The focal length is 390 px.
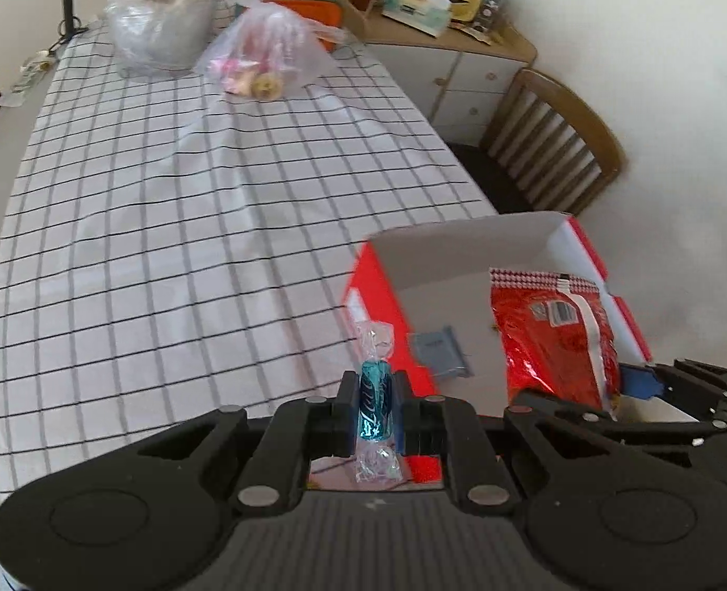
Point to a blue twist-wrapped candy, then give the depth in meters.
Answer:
(375, 399), 0.134 meters

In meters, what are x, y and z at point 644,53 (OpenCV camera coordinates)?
(0.714, -0.618, 0.662)

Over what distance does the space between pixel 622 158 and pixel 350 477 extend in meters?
1.039

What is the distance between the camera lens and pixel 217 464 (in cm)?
7.2

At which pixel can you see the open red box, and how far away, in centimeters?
(378, 299), 33.1 centimeters

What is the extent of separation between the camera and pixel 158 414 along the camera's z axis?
31.3 cm

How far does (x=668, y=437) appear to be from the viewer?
11.1cm

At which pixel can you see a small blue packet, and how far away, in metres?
[439, 349], 0.391 metres

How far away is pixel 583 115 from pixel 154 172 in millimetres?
1039

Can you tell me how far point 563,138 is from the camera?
968 millimetres

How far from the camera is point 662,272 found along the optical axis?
2.757 feet

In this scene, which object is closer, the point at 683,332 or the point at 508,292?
the point at 508,292

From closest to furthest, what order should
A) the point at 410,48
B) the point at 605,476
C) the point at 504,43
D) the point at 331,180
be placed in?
the point at 605,476 < the point at 331,180 < the point at 410,48 < the point at 504,43

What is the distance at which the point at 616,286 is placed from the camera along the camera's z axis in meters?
0.997

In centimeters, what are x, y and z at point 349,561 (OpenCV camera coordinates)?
(-0.2, 3.8, 4.6)

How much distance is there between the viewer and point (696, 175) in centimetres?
66.7

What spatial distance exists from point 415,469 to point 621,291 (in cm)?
98.6

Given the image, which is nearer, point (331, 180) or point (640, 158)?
point (331, 180)

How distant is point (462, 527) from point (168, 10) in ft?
2.364

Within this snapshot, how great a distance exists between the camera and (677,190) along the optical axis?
73.3cm
